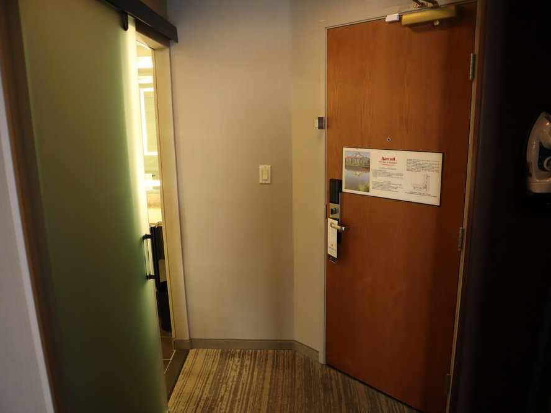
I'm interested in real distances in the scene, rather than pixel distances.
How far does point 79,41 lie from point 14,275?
833mm

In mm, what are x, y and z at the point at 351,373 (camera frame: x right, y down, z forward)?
(478, 1060, 2580)

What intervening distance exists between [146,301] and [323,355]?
129 cm

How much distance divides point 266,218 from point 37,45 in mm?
1753

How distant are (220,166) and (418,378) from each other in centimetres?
173

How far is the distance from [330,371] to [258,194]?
125cm

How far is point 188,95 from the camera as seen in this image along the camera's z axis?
8.53ft

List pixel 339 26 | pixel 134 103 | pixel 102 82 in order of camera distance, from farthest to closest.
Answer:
pixel 339 26 > pixel 134 103 > pixel 102 82

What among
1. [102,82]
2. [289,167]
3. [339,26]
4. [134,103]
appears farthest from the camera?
[289,167]

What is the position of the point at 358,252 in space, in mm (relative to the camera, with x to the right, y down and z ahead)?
(485, 269, 2383)

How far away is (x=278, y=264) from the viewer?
109 inches

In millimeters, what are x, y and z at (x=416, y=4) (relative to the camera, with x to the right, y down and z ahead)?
(667, -957, 1931)

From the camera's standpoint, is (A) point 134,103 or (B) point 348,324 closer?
(A) point 134,103

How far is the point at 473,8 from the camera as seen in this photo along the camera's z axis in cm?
181

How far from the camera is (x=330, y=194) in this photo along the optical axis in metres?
2.43

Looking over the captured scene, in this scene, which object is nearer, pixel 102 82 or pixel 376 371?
pixel 102 82

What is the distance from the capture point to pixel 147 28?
2.16 meters

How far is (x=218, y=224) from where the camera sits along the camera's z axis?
9.05ft

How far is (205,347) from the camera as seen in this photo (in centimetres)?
294

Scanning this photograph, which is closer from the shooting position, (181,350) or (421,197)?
(421,197)

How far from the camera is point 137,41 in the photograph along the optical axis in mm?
2322

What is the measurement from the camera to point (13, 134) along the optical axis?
3.60 feet

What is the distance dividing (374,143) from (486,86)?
108 cm
